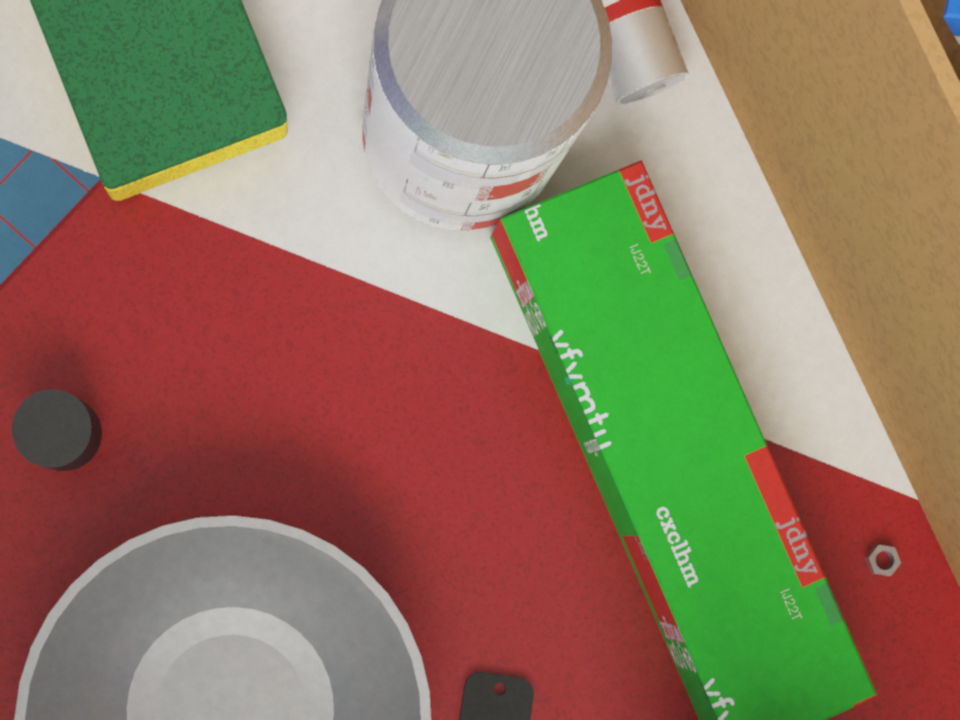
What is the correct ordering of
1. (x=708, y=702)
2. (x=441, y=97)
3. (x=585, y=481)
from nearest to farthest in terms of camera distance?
(x=441, y=97) < (x=708, y=702) < (x=585, y=481)

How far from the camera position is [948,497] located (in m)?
0.612

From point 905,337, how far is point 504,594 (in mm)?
155

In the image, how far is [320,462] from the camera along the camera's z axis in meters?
0.628

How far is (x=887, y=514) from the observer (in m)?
0.643

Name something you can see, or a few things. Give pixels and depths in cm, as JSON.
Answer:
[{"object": "can", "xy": [479, 101], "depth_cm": 51.8}, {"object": "box", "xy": [679, 454], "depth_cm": 59.8}]

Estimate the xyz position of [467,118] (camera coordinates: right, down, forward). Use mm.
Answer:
(-3, -65, 517)

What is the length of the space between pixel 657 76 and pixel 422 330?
0.373 feet

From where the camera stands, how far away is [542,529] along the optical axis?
2.076 feet

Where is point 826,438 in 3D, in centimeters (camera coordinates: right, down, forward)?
(11.7, 2.6, 64.2)

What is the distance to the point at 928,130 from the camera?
19.65 inches

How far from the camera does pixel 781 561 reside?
0.598 meters

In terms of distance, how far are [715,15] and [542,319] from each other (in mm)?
117

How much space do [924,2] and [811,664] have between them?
0.760 feet

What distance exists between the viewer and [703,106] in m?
0.649

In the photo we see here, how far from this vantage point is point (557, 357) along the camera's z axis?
605mm

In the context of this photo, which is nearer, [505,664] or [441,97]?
[441,97]

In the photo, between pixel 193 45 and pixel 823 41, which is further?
pixel 193 45
